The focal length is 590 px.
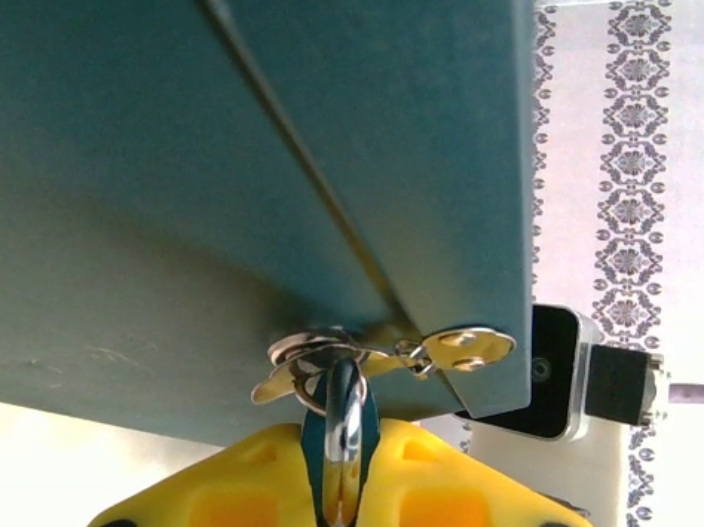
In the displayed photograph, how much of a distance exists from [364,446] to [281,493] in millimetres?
15

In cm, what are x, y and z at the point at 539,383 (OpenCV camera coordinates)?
(5.9, 3.8, 18.8)

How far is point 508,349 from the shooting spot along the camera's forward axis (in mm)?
93

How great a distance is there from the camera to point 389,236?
2.44 inches

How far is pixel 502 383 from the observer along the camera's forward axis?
117 millimetres

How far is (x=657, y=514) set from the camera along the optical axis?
2.049 ft

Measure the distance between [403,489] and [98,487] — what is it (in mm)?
130

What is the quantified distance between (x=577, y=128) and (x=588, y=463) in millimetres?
625

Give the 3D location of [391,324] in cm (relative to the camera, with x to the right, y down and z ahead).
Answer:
(0.5, 0.8, 8.2)

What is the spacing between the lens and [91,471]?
0.165 m

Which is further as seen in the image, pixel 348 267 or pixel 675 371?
pixel 675 371

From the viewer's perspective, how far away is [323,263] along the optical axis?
66mm

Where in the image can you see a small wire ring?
(311,398)

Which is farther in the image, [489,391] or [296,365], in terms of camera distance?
[489,391]

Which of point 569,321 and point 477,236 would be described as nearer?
point 477,236

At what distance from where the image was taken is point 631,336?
0.664m

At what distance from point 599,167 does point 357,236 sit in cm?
72.1

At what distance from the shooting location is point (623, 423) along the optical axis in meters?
0.182
